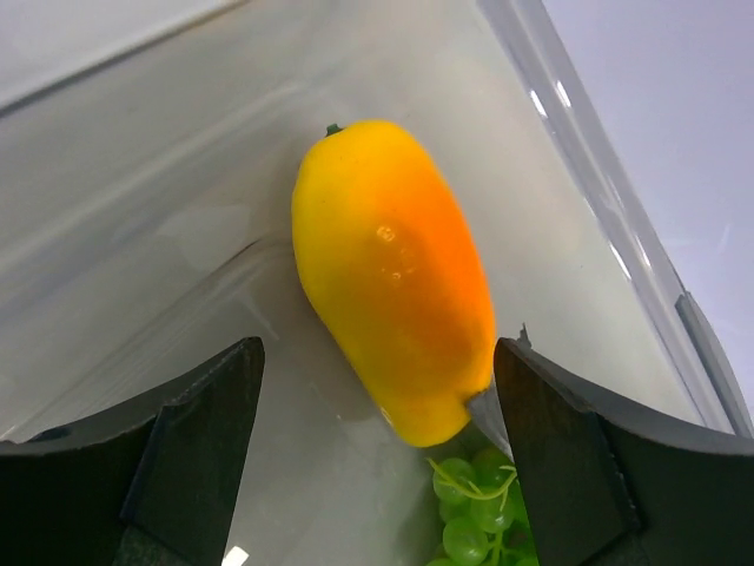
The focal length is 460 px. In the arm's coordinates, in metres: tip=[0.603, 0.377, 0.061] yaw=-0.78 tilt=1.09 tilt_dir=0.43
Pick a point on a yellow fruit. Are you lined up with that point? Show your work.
Yellow fruit: pixel (391, 271)
Spot straight below the gripper: (375, 348)
Offset right in the image ≈ -0.003 m
Offset up in the image ≈ 0.023 m
Image right, in the arm's axes = (cos(yaw), sin(yaw)) = (cos(-0.78), sin(-0.78)) = (0.711, -0.703)
Image up, in the arm's axes = (-sin(yaw), cos(yaw)) = (0.703, 0.711)
Move = offset right · image right + offset up · image up = -0.003 · (0.711, -0.703) + 0.023 · (0.703, 0.711) = (0.014, 0.018) m
Target = tip + move = (0.603, 0.377) + (0.014, 0.018) = (0.617, 0.395) m
Length of the move = √(0.014² + 0.018²) = 0.023 m
Lined up (within 0.02 m)? 0.023 ≥ 0.02, so no
